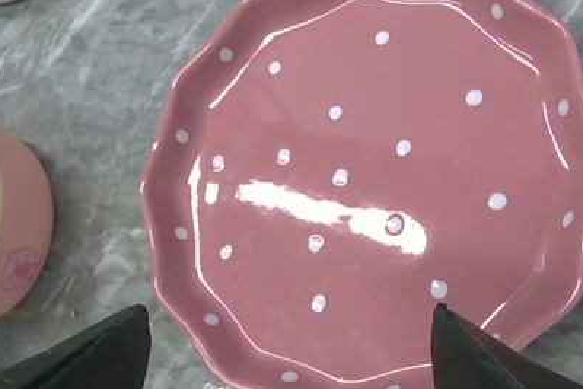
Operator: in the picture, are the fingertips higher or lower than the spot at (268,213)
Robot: In the picture, the fingertips appear lower than the spot at (268,213).
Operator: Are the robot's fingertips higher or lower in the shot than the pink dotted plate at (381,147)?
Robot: In the shot, the robot's fingertips appear lower than the pink dotted plate at (381,147).
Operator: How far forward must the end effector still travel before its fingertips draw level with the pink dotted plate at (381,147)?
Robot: 10.8 cm from the fingertips.
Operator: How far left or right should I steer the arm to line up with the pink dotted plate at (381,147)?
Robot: About 3.6 cm to the right, I think.
